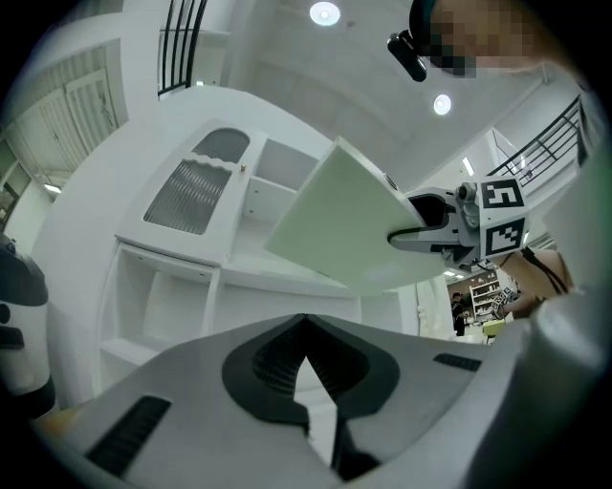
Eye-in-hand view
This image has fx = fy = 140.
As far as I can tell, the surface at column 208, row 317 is 0.26 m from the camera.
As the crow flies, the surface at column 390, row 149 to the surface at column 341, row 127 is 1.95 m.
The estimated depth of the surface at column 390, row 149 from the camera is 4.15 m.
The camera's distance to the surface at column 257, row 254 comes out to 0.60 m.
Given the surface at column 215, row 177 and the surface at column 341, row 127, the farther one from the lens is the surface at column 341, row 127.
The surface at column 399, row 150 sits 4.12 m from the camera.
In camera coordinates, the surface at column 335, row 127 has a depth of 3.73 m.
